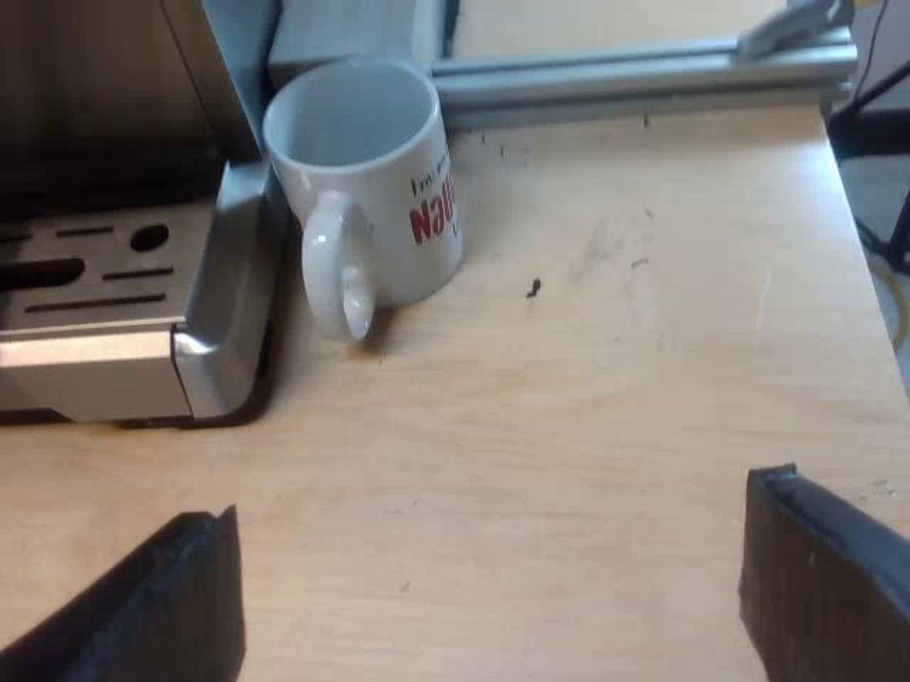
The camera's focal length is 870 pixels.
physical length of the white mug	11.9 centimeters
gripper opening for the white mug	7.3 centimeters
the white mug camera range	43.1 centimeters
